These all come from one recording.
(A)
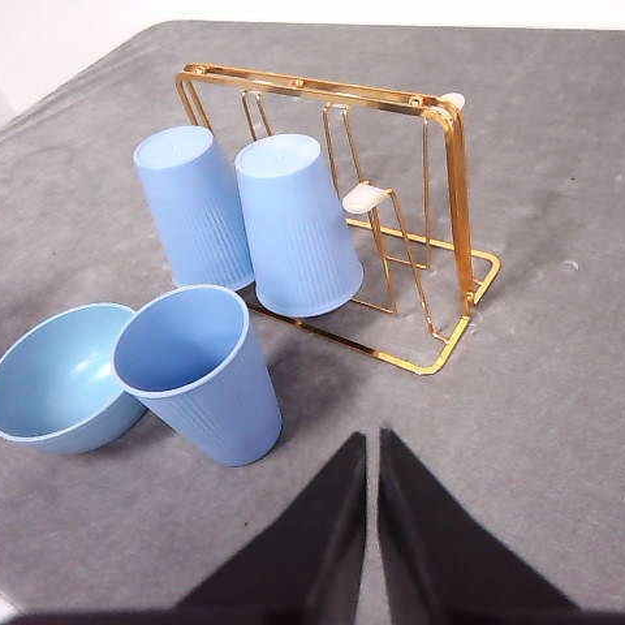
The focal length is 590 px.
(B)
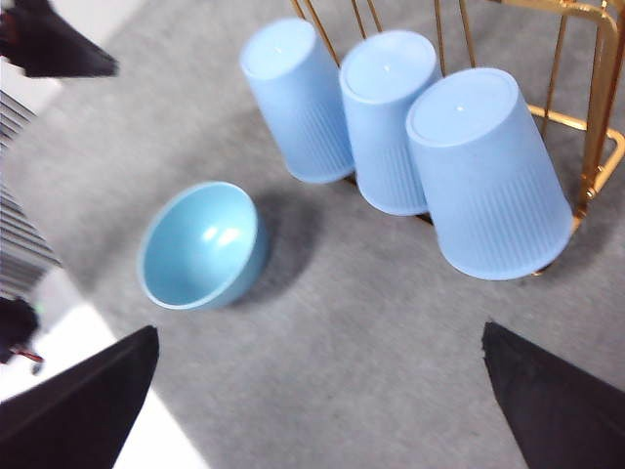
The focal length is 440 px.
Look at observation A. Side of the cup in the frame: left.
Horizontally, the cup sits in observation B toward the right.
